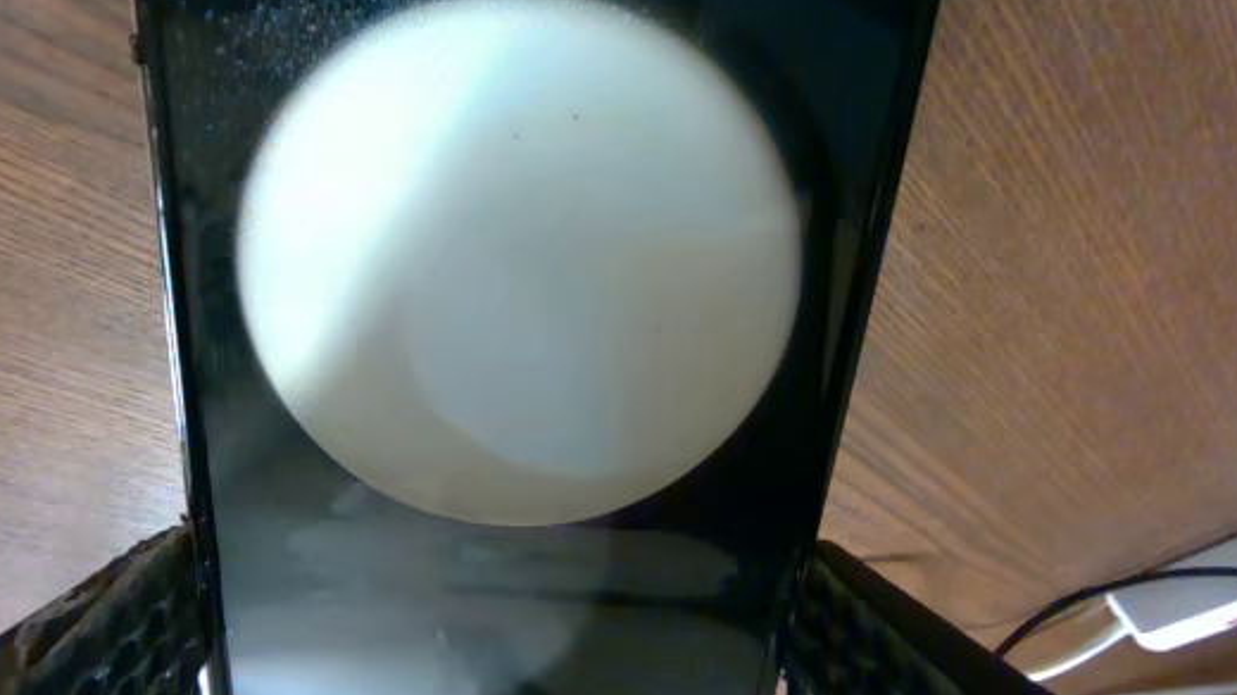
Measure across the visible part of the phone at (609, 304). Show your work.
Real span: about 7.2 cm
Endpoints: (167, 304), (867, 304)
Apparent span = 867 - 167 = 700 px
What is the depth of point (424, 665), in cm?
9.5
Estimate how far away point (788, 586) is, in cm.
9.3
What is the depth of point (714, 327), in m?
0.078
